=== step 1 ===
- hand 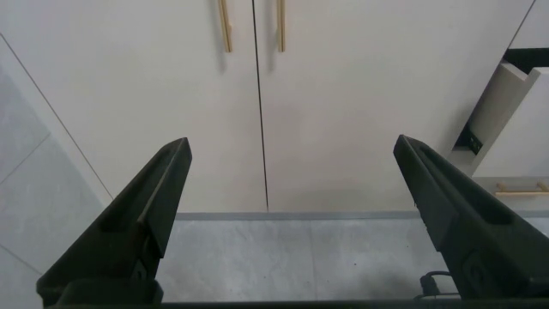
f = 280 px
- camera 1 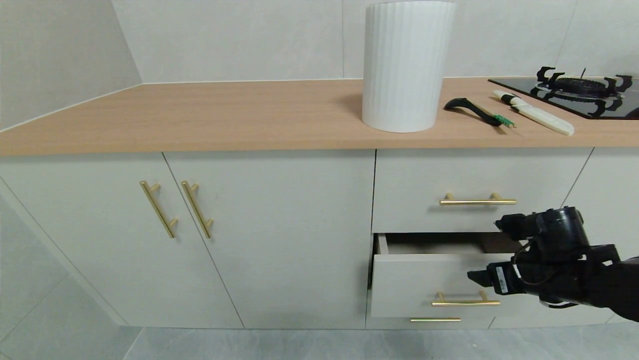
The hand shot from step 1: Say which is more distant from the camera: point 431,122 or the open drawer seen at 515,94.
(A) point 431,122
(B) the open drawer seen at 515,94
A
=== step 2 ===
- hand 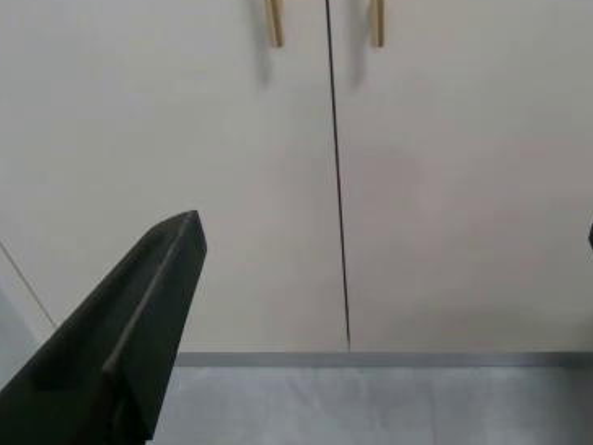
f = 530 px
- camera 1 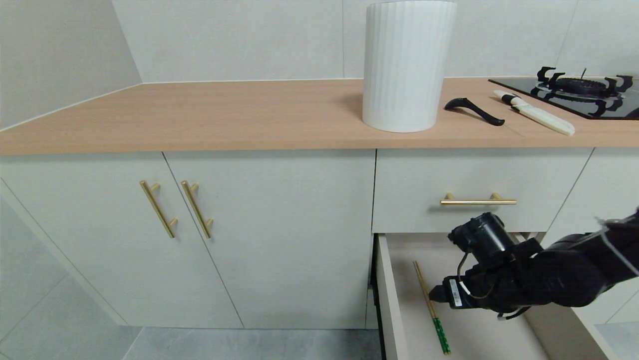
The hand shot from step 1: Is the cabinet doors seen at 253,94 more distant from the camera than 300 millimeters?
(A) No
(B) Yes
B
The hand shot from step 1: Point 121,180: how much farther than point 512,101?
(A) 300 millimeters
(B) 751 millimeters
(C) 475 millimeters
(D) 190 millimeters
D
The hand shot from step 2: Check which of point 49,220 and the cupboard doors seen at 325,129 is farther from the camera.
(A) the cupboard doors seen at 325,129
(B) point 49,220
B
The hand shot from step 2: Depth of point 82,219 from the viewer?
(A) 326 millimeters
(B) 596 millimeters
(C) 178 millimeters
B
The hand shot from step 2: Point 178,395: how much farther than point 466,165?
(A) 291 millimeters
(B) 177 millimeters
A
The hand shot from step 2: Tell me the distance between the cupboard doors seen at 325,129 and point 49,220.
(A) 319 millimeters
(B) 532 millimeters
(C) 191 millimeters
A
